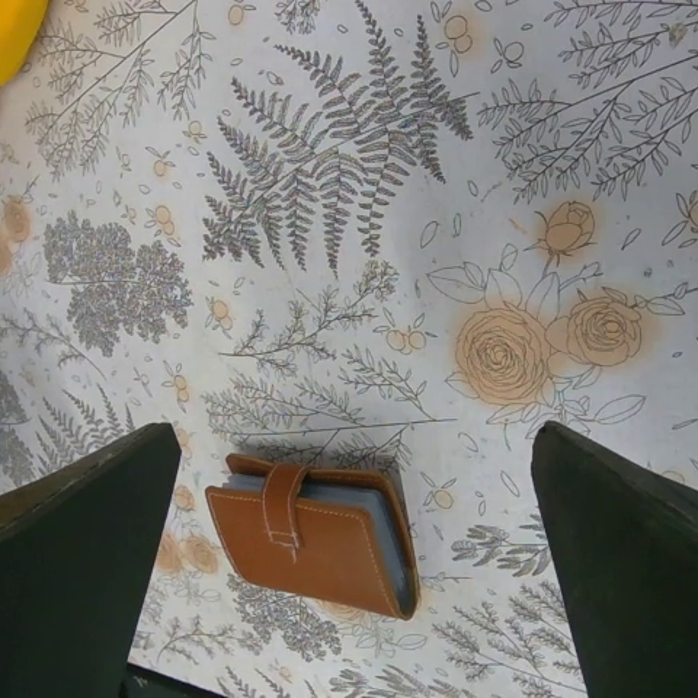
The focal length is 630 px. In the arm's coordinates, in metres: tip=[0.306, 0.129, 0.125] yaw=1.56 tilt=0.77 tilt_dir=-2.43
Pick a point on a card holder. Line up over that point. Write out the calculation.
Card holder: at (300, 544)
Where the gripper would land: (522, 320)
Offset right in the picture ≈ -0.089 m
Offset up in the picture ≈ -0.116 m
Picture right, in the arm's axes = (cos(yaw), sin(yaw)) = (cos(1.56), sin(1.56)) = (0.011, 1.000)
Picture up, in the arm's axes = (-sin(yaw), cos(yaw)) = (-1.000, 0.011)
Move = offset right × picture right + offset up × picture up = -0.089 × (0.011, 1.000) + (-0.116) × (-1.000, 0.011) = (0.115, -0.090) m
Target = tip + move = (0.306, 0.129) + (0.115, -0.090) = (0.421, 0.039) m
Length of the move = √(0.115² + (-0.090)²) = 0.146 m
Lined up to begin with (within 0.02 m)? 0.146 ≥ 0.02, so no
